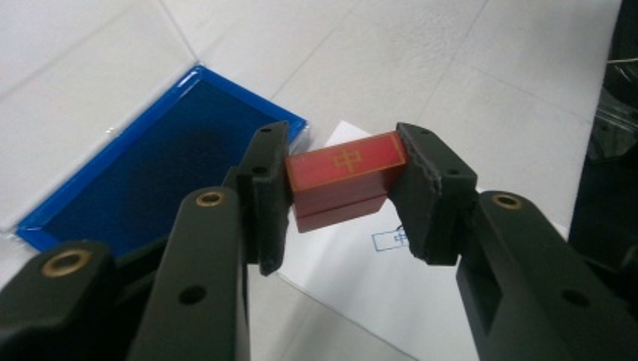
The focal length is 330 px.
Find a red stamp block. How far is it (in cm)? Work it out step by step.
Position in the image: (343, 179)
Edges: (293, 195), (403, 168)
Size in the image = sqrt((403 - 293)**2 + (195 - 168)**2) = 113 px
Physical size ~ 3.4 cm
Depth = focal length * physical size / size in the image = 330 * 3.4 / 113 = 9.9 cm
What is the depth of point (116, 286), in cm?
6.2
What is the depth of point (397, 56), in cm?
25.0
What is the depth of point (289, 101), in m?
0.222
